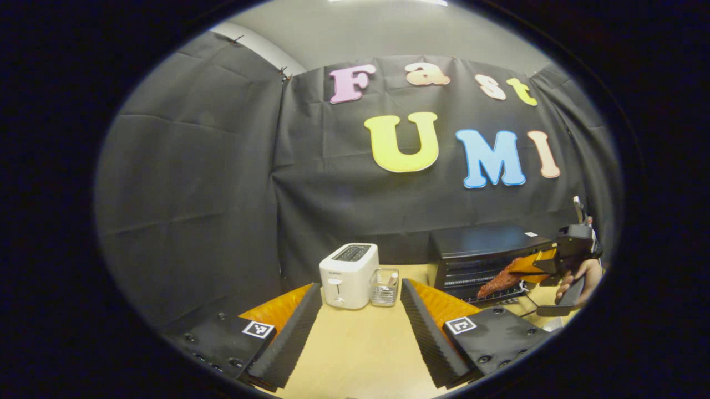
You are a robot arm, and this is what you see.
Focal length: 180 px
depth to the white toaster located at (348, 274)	0.429 meters
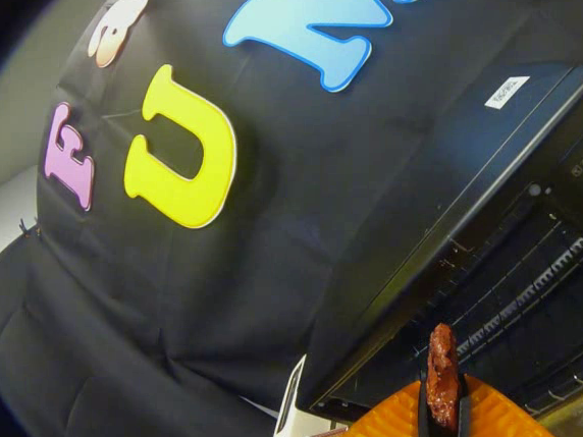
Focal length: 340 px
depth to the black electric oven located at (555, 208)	0.103 meters
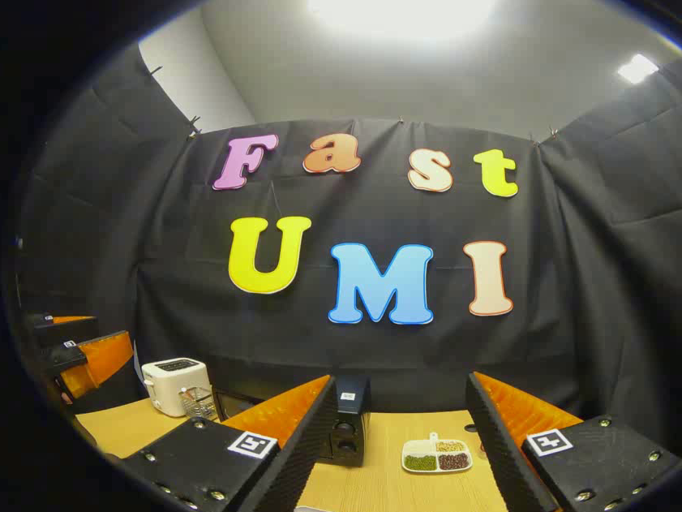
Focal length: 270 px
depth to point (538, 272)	0.735 meters
